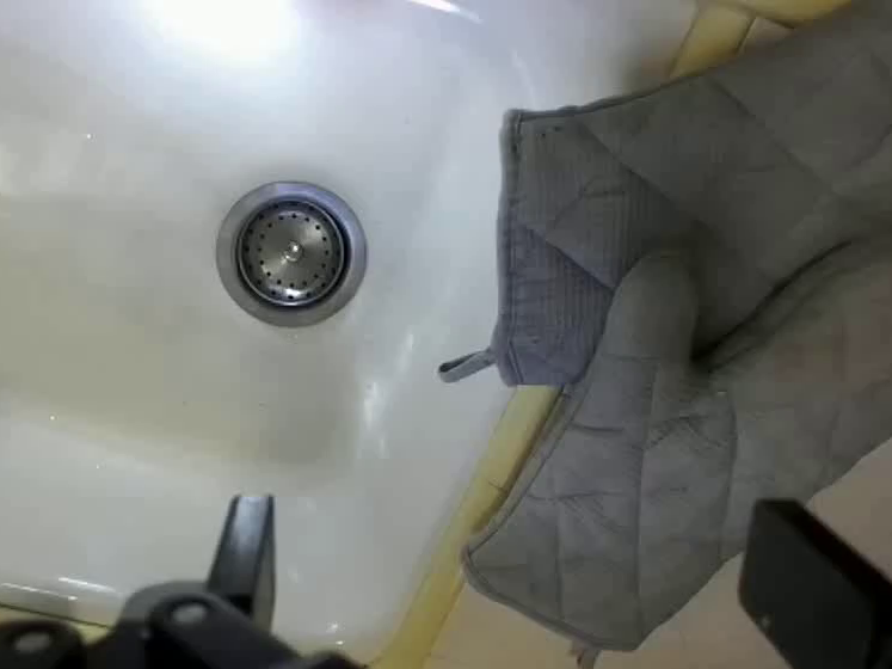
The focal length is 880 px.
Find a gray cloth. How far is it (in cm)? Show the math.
Location: (847, 234)
Opposite edges: (594, 106), (865, 452)
Size in the image = √((865 - 594)² + (452 - 106)²) = 439 px
Real size ≈ 22.7 cm
Distance = focal length · real size / size in the image = 880 · 22.7 / 439 = 45.5 cm
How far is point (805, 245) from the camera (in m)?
0.436
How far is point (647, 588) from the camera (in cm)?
53.8
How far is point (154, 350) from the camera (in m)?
0.688
